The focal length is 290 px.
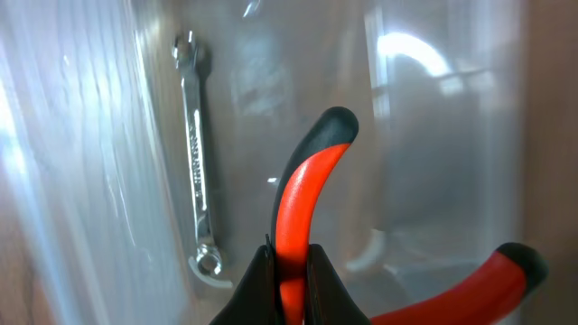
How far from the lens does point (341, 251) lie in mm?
233

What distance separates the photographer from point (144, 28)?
0.652 ft

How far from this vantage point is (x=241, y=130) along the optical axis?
0.214 meters

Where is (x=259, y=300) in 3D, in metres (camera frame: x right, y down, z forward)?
(-0.006, 0.030, 0.064)

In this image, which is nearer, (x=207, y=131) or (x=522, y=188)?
(x=207, y=131)

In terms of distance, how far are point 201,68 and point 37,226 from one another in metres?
0.169

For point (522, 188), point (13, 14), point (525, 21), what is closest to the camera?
point (13, 14)

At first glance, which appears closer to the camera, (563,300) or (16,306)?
(16,306)

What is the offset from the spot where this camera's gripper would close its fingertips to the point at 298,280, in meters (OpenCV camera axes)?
(0.004, -0.001, -0.012)

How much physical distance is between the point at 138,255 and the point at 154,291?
0.032m

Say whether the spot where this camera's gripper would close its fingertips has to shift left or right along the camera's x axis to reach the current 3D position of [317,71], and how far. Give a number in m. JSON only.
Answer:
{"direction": "right", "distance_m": 0.023}

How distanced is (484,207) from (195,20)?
26.3 cm

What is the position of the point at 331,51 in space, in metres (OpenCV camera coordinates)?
(0.033, -0.078, 0.209)

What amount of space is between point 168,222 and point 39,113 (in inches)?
4.61

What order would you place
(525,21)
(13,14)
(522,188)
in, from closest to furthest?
(13,14), (525,21), (522,188)

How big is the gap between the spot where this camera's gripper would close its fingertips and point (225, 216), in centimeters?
13.5

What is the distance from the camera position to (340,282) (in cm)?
7.2

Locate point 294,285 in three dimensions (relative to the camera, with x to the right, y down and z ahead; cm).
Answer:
(0.2, 3.5, 8.3)

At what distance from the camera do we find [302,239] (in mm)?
83

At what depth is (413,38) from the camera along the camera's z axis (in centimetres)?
21.2

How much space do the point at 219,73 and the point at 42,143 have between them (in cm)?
13.5

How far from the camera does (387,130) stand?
221 mm

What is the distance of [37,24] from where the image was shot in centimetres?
19.4

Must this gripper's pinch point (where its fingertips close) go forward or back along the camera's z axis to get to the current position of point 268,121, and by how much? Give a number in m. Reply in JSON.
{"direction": "forward", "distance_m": 0.119}

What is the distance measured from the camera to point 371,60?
0.212 m

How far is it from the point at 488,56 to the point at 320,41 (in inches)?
5.02
